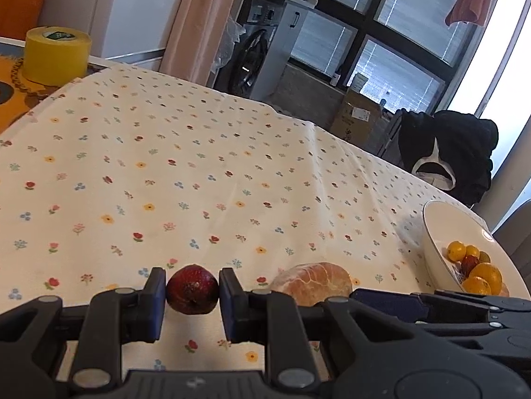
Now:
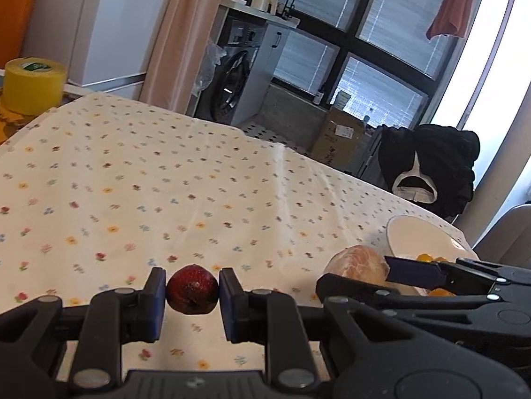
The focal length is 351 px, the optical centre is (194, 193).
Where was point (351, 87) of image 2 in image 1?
[368, 69]
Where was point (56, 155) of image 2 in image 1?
[84, 126]
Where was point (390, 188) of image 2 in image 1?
[409, 173]
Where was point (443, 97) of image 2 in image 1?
[460, 84]
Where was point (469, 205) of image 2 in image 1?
[486, 194]
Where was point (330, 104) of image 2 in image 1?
[347, 86]
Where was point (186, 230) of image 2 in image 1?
[226, 209]
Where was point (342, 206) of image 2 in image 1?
[374, 189]
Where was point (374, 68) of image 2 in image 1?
[392, 52]
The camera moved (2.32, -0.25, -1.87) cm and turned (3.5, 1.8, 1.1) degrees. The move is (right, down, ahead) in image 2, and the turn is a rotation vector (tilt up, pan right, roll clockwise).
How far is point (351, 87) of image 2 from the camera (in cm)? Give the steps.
In image 1: (368, 69)
Lens distortion: too large to triangulate
Estimated depth ≈ 253.3 cm
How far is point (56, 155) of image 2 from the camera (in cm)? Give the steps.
In image 1: (84, 126)
Lens distortion: too large to triangulate
Estimated depth ≈ 29.6 cm
